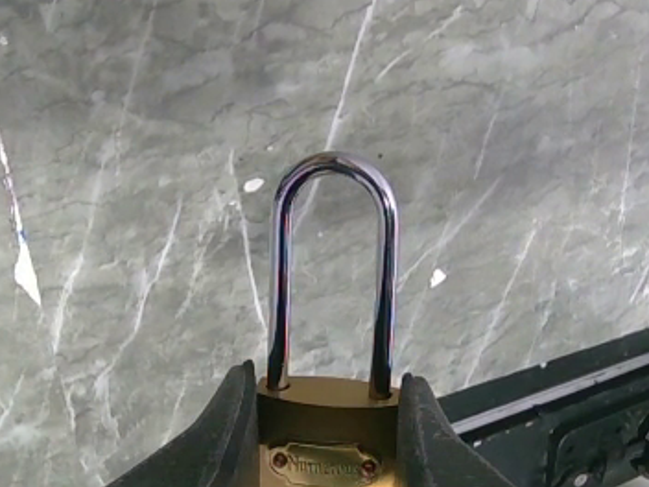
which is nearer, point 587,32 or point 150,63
point 150,63
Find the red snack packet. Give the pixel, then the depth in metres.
No red snack packet visible
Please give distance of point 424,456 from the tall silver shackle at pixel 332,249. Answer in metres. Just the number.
0.22
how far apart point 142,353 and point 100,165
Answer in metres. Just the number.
0.08
